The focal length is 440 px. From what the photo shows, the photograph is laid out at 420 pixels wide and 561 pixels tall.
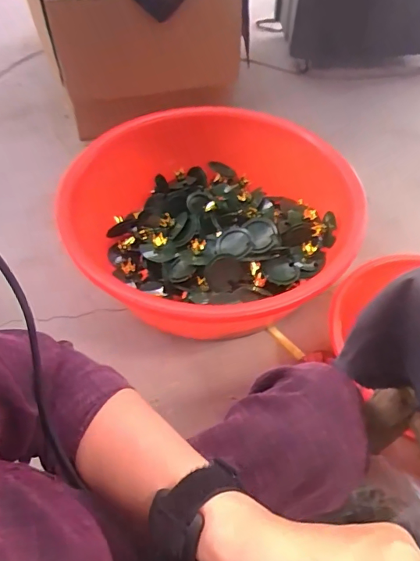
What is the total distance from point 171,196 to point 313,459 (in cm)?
72.7

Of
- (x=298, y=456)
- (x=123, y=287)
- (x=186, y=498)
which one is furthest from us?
(x=123, y=287)

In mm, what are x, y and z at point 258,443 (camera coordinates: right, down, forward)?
(40, 135, 367)

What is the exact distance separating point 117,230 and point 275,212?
0.35 m

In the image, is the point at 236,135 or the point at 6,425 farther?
the point at 236,135

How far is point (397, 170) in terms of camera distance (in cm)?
120.3

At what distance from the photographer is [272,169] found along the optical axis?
102.2cm

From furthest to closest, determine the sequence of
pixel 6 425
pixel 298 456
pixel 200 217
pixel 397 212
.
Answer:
pixel 397 212, pixel 200 217, pixel 298 456, pixel 6 425

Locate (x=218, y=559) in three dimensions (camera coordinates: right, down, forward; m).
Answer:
(0.004, 0.139, 0.220)

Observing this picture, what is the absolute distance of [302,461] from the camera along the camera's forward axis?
356 millimetres

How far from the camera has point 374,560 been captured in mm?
201

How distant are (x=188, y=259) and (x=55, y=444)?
1.923 ft

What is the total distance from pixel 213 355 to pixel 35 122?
0.86 meters

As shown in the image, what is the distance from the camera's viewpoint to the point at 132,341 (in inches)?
34.14

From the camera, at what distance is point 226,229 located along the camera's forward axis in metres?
0.90

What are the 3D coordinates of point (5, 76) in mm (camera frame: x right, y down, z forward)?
(-618, -615, 1343)

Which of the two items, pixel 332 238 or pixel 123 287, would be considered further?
pixel 332 238

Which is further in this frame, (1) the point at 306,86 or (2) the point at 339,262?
(1) the point at 306,86

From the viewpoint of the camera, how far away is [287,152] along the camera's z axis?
0.98 meters

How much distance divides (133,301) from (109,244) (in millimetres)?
332

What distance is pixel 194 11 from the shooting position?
95.4 cm

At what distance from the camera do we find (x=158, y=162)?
1014 millimetres

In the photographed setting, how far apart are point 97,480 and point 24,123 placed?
1196 millimetres
